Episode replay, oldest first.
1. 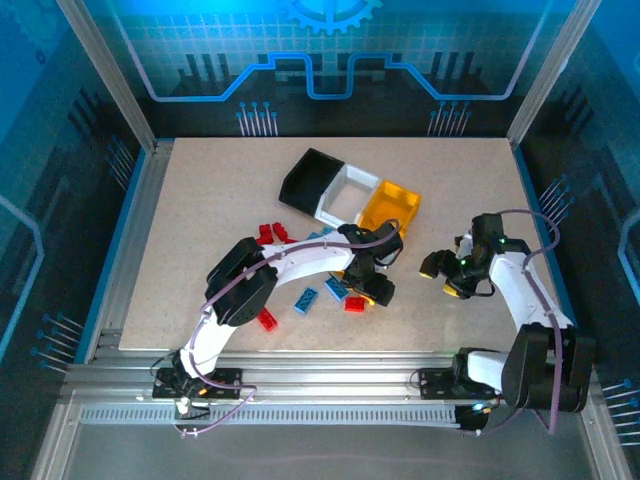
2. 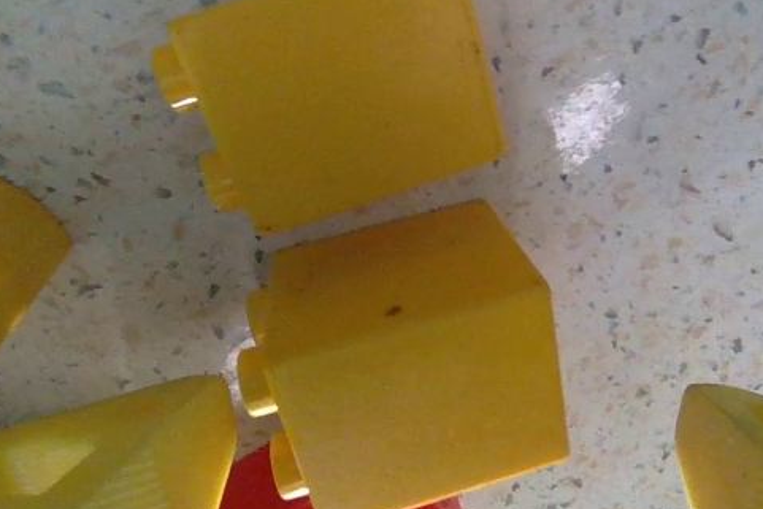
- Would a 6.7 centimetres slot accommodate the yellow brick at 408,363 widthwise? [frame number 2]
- yes
